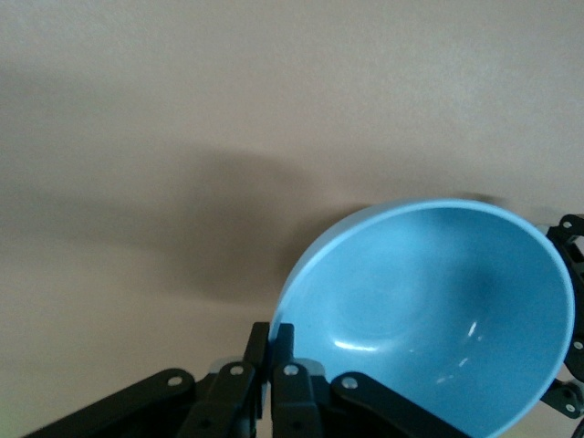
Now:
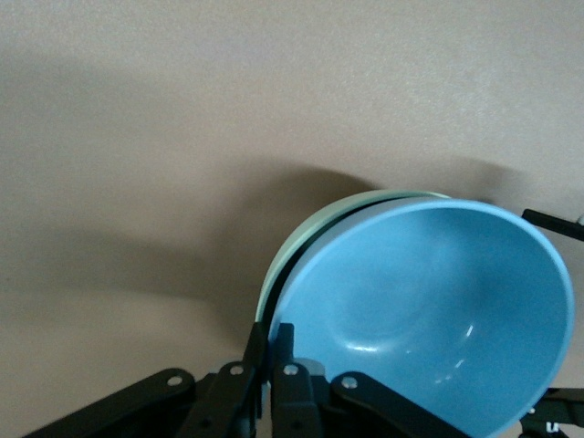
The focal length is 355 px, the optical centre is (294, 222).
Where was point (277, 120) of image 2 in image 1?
[341, 173]
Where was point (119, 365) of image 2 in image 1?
[237, 331]
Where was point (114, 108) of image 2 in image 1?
[244, 172]
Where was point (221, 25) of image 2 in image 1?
[308, 121]
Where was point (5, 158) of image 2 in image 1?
[181, 205]
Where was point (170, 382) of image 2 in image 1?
on the gripper
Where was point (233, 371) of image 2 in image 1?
on the gripper
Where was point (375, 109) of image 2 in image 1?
[401, 162]
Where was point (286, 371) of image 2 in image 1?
on the gripper
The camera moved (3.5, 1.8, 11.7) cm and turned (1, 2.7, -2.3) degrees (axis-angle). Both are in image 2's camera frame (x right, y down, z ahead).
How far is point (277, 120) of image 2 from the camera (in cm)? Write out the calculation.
Same point in image 1: (341, 173)
Lens distortion: small
With the camera's turn undone = (341, 173) rotated by (-1, -2.7, 2.3) degrees = (326, 181)
Shift in y = 181 - 120 = 61 px
Pixels from centre = 181 - 222 = -41 px
Depth = (focal length × move down - pixels from centre × move ahead) / shift = (355 × 1.8 - (-41) × 11.7) / 61 = (639 - (-479.7)) / 61 = 1118.7 / 61 = 18.3 cm
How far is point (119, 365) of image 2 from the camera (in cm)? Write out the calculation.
Same point in image 1: (237, 331)
Lens distortion: small
With the camera's turn undone = (237, 331) rotated by (-1, -2.7, 2.3) degrees = (215, 336)
Shift in x = 215 - 119 = 96 px
Pixels from centre = 215 - 294 = -79 px
Depth = (focal length × move right - pixels from centre × move ahead) / shift = (355 × 3.5 - (-79) × 11.7) / 96 = (1242.5 - (-924.3)) / 96 = 2166.8 / 96 = 22.6 cm
